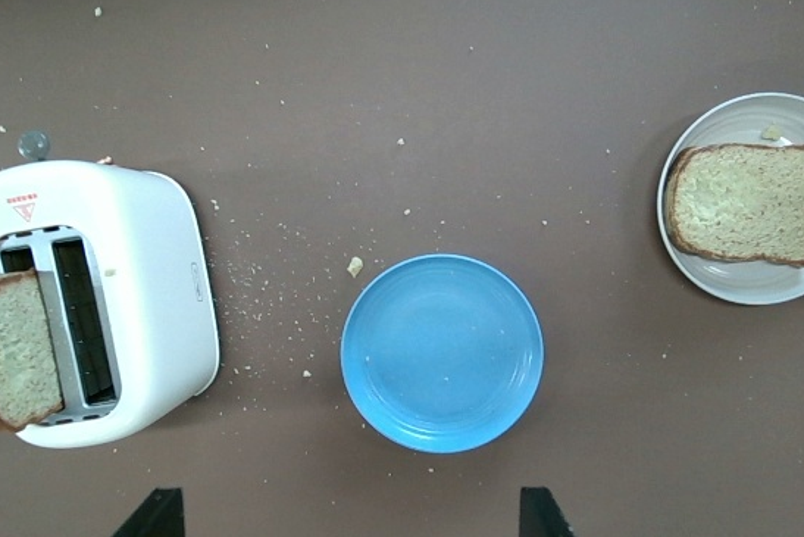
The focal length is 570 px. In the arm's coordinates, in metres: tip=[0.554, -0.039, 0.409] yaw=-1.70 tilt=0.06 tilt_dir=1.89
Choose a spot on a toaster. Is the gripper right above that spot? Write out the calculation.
Toaster: at (137, 294)
Spot straight below the gripper: (404, 299)
Error right in the picture ≈ -0.199 m
Error up in the picture ≈ 0.026 m
Picture right, in the arm's axes = (cos(yaw), sin(yaw)) = (cos(-1.70), sin(-1.70)) = (-0.129, -0.992)
Picture up, in the arm's axes = (-sin(yaw), cos(yaw)) = (0.992, -0.129)
Move = error right × picture right + error up × picture up = -0.199 × (-0.129, -0.992) + 0.026 × (0.992, -0.129) = (0.051, 0.194) m
Goal = tip + move = (0.554, -0.039) + (0.051, 0.194) = (0.605, 0.155) m
Length of the move = √(0.051² + 0.194²) = 0.201 m
Lined up (within 0.02 m)? 0.201 ≥ 0.02, so no
